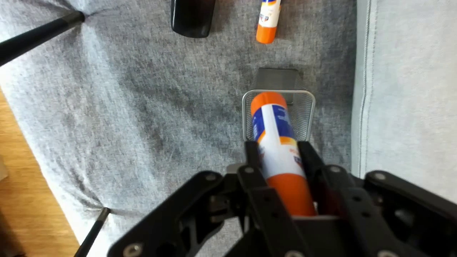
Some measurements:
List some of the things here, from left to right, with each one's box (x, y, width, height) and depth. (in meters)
1. black metal rod: [0, 11, 85, 55], 0.330 m
2. black metal rod: [74, 207, 37, 50], 0.577 m
3. black plastic object: [171, 0, 44, 38], 0.390 m

